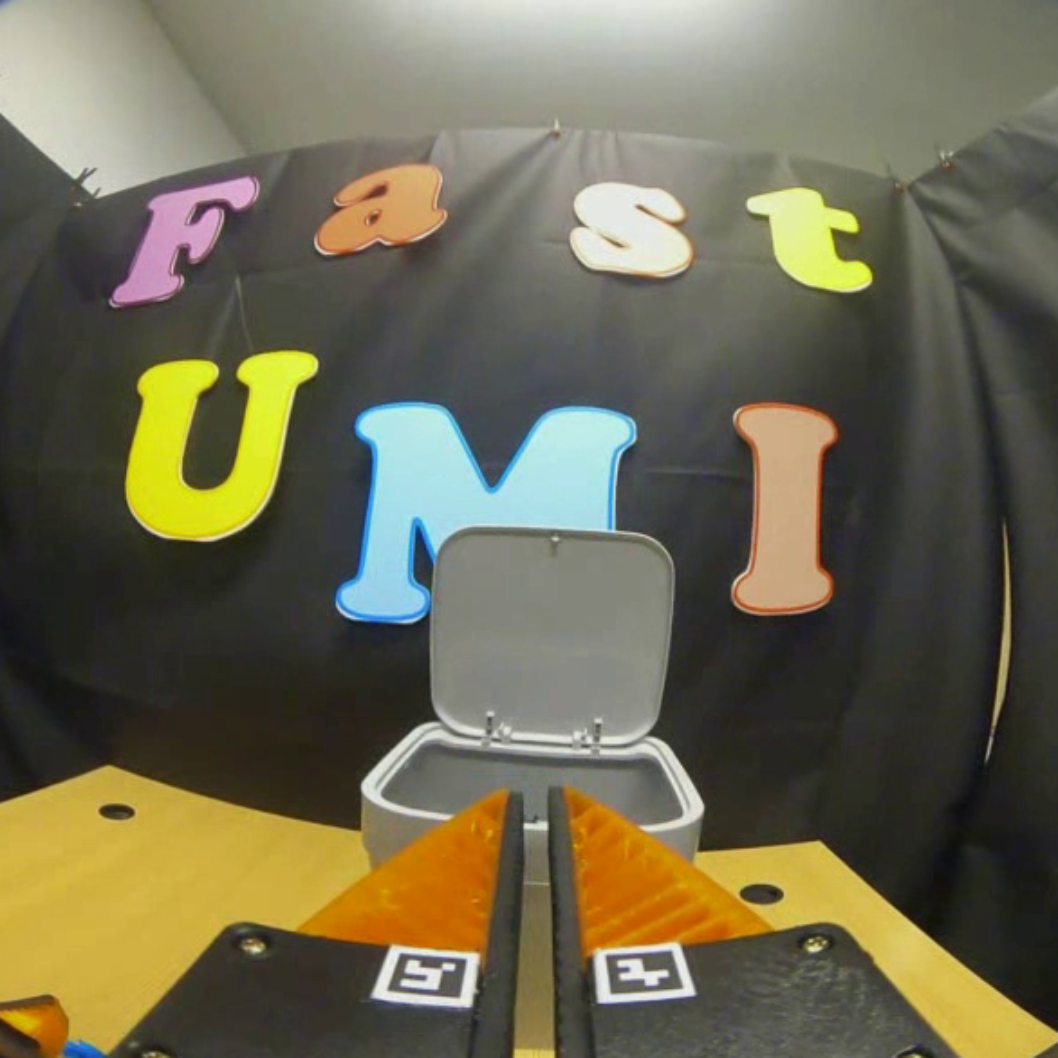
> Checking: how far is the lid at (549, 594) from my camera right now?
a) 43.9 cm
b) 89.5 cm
a) 43.9 cm
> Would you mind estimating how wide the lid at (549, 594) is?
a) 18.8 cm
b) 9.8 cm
a) 18.8 cm
